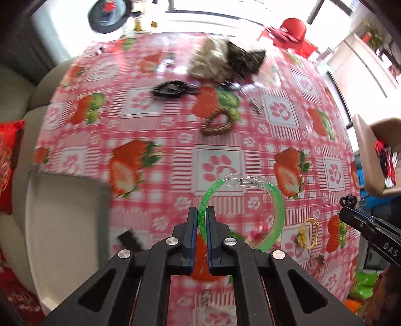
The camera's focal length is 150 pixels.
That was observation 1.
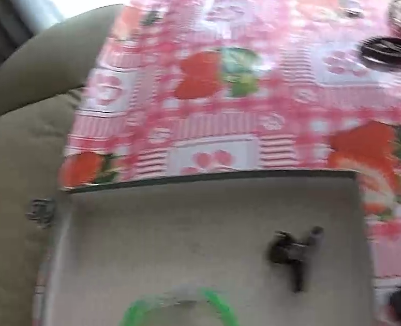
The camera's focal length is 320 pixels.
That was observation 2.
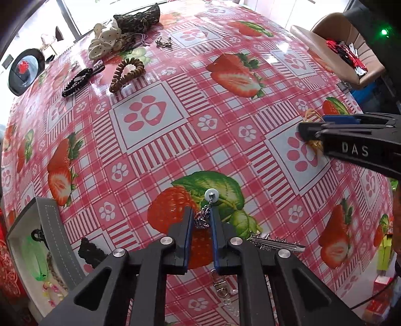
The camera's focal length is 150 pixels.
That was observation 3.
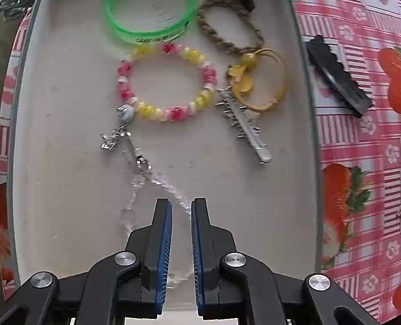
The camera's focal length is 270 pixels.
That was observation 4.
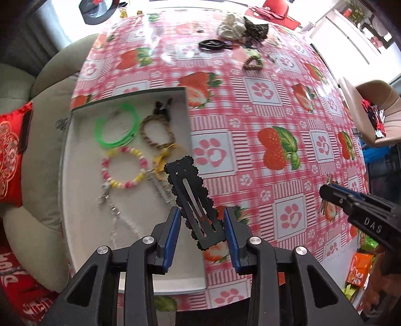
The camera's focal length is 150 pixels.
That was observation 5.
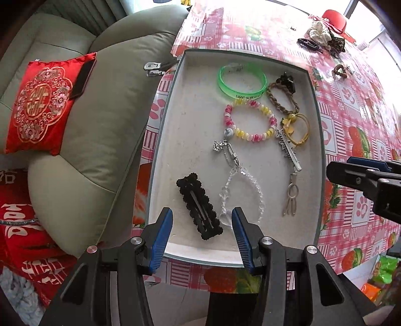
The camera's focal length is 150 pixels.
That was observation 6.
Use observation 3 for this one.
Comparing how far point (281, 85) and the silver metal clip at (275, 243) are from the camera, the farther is point (281, 85).
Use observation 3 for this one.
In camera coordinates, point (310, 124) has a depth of 12.1 centimeters.
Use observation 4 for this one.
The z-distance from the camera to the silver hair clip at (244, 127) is 19.2 centimeters.
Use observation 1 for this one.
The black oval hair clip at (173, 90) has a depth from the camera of 24.9 centimeters.
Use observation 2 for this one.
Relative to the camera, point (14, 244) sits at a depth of 38.9 centimeters.
